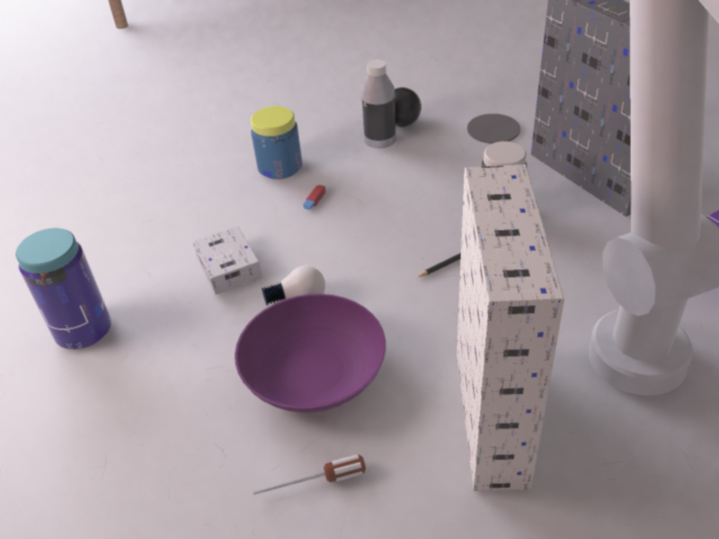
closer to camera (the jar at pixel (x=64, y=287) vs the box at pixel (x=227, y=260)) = The jar.
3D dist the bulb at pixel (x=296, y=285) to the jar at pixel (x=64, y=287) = 28cm.
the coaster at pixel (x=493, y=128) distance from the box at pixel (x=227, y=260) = 53cm.
